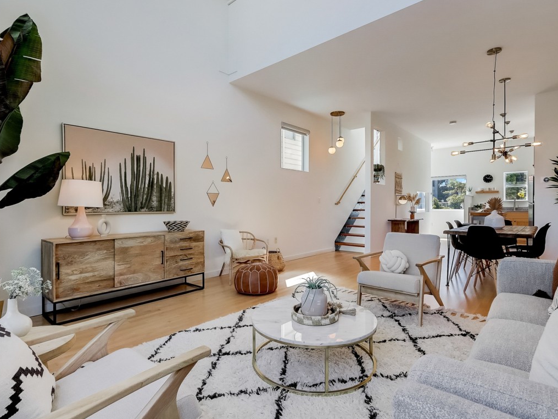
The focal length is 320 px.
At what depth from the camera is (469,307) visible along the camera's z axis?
345 centimetres

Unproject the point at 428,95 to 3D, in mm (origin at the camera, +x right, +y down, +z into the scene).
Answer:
(2674, -2031, 5716)

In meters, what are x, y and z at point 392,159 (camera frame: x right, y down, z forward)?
(2.74, -1.21, 7.67)

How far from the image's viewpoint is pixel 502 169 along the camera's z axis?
32.3 feet

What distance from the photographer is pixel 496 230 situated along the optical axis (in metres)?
4.70

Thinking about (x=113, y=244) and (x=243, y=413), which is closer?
(x=243, y=413)

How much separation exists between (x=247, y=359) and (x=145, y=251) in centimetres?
202

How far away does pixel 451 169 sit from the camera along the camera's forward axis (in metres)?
10.8

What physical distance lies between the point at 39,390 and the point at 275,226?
5.04m

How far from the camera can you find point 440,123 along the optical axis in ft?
25.4

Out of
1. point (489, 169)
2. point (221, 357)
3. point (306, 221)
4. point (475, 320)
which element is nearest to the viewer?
point (221, 357)

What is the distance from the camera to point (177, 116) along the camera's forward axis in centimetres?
453

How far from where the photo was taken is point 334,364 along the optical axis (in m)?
2.23

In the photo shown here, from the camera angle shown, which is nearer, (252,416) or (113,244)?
(252,416)

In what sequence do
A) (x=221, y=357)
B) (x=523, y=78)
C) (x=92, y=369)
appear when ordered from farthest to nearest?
(x=523, y=78), (x=221, y=357), (x=92, y=369)

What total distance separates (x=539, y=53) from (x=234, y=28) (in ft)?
14.1

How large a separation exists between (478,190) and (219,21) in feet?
30.5

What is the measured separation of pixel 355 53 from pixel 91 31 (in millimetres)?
3158

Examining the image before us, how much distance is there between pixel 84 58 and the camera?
368 centimetres

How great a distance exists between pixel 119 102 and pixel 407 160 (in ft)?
23.2

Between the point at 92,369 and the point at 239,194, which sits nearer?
the point at 92,369

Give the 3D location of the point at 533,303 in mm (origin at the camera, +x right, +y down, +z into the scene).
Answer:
(1690, 625, 2096)

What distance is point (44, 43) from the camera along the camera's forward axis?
11.2 feet
